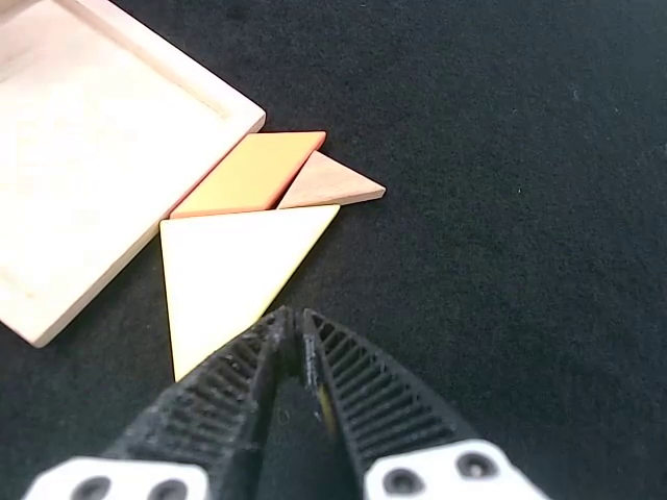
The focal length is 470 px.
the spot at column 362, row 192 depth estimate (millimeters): 198
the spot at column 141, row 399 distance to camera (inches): 6.0
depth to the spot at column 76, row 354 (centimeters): 15.2
